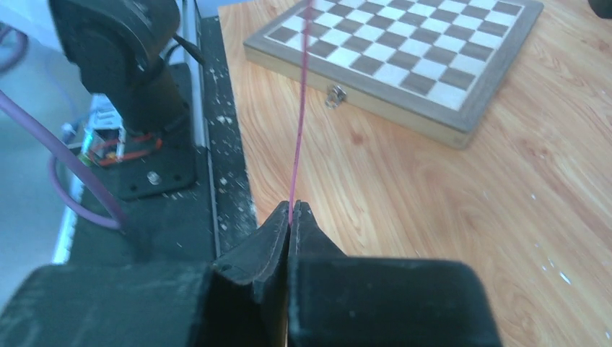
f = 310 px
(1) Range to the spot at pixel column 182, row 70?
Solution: 38.9 centimetres
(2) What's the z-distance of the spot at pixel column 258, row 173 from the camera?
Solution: 29.8 centimetres
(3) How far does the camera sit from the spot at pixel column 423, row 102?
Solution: 30.8 centimetres
